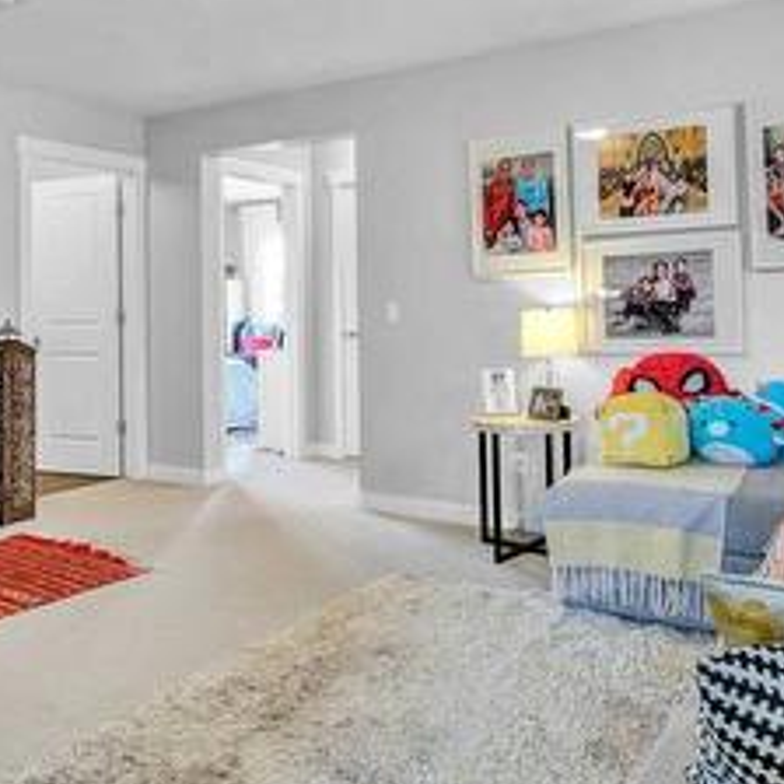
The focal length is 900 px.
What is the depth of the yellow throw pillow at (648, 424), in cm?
349.2
